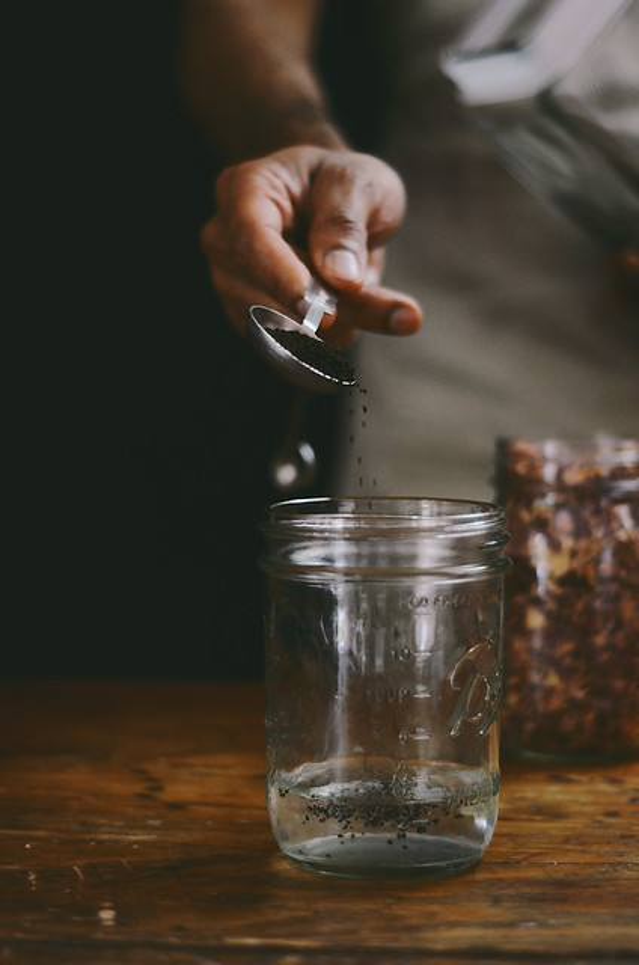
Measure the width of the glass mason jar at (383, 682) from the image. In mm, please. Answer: 80 millimetres
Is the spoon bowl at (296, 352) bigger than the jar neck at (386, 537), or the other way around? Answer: the jar neck
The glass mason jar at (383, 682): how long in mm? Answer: 128 millimetres
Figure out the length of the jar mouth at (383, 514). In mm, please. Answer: 81 millimetres
